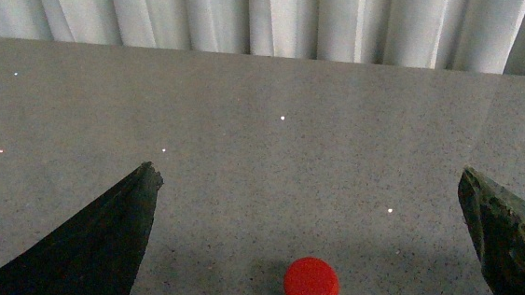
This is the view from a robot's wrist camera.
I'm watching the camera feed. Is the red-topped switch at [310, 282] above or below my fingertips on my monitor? Below.
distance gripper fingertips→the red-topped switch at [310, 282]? About 15.9 centimetres.
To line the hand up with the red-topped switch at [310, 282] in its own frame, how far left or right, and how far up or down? Right by 1.6 centimetres; down by 14.4 centimetres.
